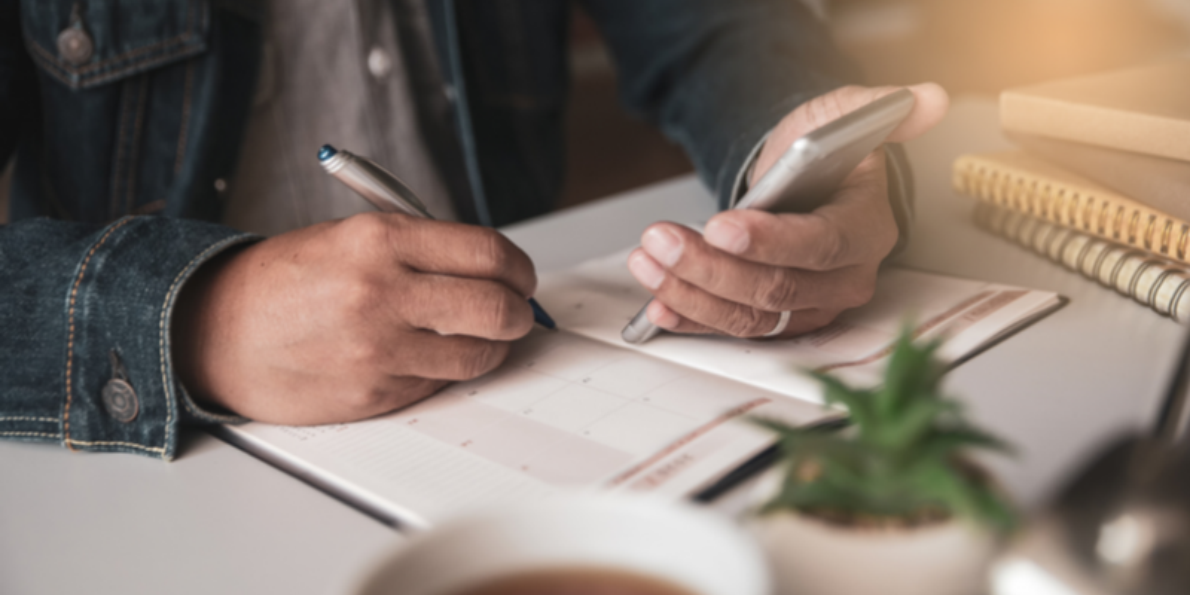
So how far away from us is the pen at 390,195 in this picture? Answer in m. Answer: The camera is 0.457 meters from the pen at 390,195.
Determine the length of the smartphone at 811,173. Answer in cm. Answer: Around 14.6 centimeters long.
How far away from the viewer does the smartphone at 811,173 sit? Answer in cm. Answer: I'd say 42.4 centimeters.
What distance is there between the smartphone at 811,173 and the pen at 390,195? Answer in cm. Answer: approx 17.2 centimeters
